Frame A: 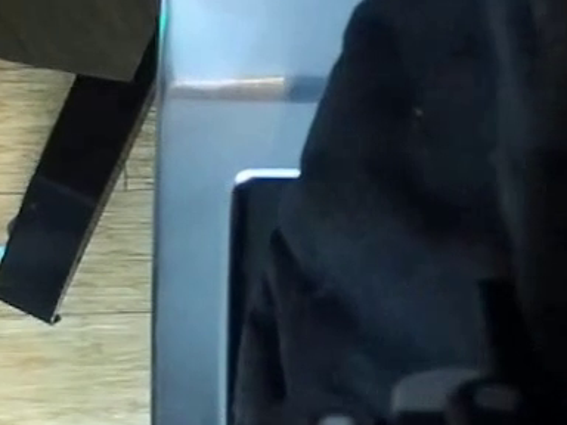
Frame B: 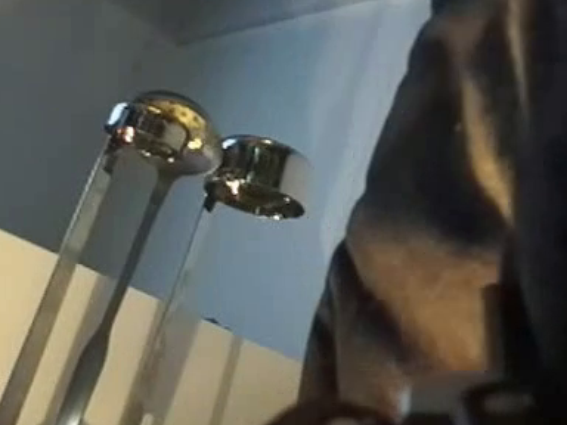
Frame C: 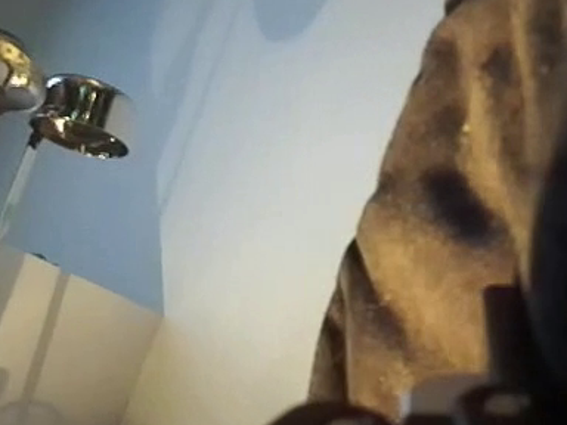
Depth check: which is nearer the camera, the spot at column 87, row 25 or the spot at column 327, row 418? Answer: The spot at column 327, row 418.
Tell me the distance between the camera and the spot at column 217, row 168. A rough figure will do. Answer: 3 feet.
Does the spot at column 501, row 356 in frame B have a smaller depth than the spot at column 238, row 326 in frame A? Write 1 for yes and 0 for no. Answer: 1
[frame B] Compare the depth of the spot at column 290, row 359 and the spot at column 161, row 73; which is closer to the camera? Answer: The spot at column 290, row 359.
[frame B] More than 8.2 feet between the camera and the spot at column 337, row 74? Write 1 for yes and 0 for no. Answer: 0
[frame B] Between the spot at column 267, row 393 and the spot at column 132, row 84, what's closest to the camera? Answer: The spot at column 267, row 393.
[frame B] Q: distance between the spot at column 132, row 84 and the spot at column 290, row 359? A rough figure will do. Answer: 2 feet.
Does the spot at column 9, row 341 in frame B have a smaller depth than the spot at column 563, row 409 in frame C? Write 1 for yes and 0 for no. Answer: 0
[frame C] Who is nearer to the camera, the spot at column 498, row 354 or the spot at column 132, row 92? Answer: The spot at column 498, row 354.
